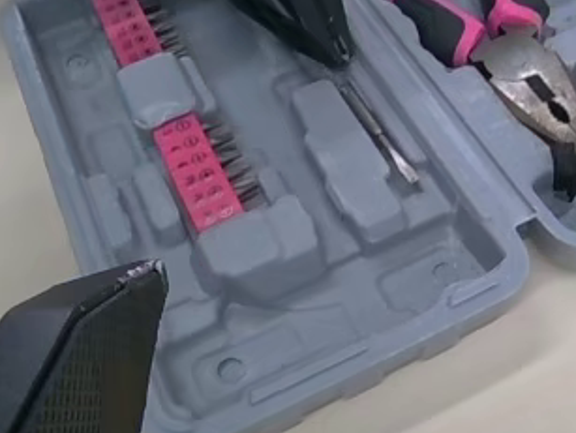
[request] what's the gap in depth from pixel <460, 270> to pixel <430, 89>
(1) 3.4cm
(2) 2.1cm
[reply] 1
[request] distance camera pixel <36, 89>
(1) 13.6cm
(2) 26.8cm
[reply] 2
[request] So how far away from us is pixel <389, 353> in this picture?
(1) 10.2cm
(2) 20.0cm
[reply] 2
[request] Find the depth of pixel <143, 74>.
(1) 26.6cm
(2) 13.6cm
[reply] 1
[request] Range to pixel <259, 169>?
(1) 24.8cm
(2) 45.8cm
[reply] 1
[request] What's the depth to pixel <15, 212>?
(1) 45.3cm
(2) 26.5cm
[reply] 2
